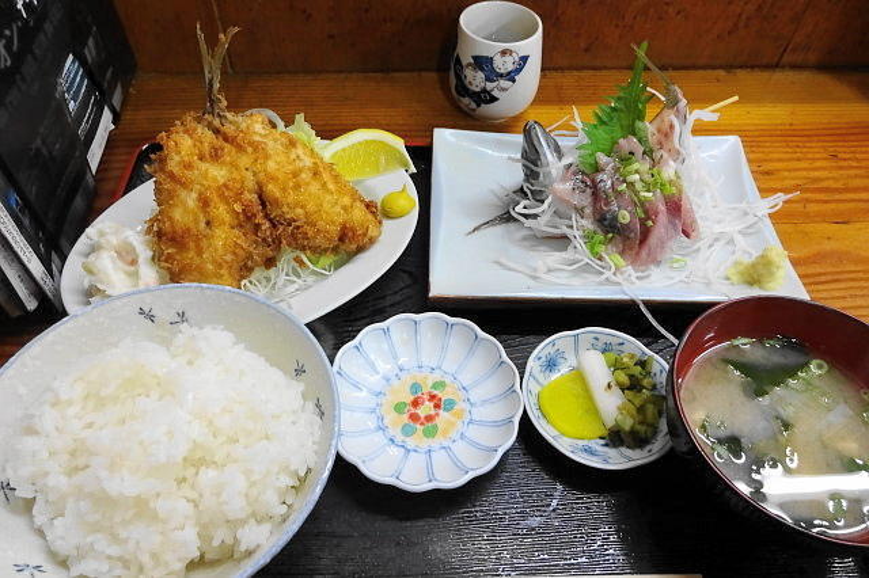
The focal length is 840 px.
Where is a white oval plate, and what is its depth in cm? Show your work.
Location: (304, 299)
Edges: (68, 258), (408, 242)
Apparent size = √((408 - 68)² + (258 - 242)²) = 340 px
True size ≈ 19.3 cm
Distance from the camera = focal length · true size / apparent size = 840 · 19.3 / 340 = 47.7 cm
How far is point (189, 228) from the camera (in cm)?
45.2
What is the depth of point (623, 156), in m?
0.527
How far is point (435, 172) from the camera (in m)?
0.538
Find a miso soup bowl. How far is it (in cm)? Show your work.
Location: (765, 323)
Edges: (721, 491), (794, 299)
Apparent size = √((794 - 721)² + (491 - 299)²) = 205 px
True size ≈ 10.0 cm
Distance from the camera = focal length · true size / apparent size = 840 · 10.0 / 205 = 41.0 cm
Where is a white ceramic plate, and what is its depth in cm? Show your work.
Location: (484, 200)
Edges: (432, 219), (777, 238)
Apparent size = √((777 - 432)² + (238 - 219)²) = 346 px
True size ≈ 21.9 cm
Distance from the camera = focal length · true size / apparent size = 840 · 21.9 / 346 = 53.2 cm
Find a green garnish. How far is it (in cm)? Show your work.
Location: (617, 118)
Edges: (584, 171), (648, 44)
Apparent size = √((648 - 584)² + (171 - 44)²) = 142 px
True size ≈ 9.1 cm
Distance from the camera = focal length · true size / apparent size = 840 · 9.1 / 142 = 53.8 cm
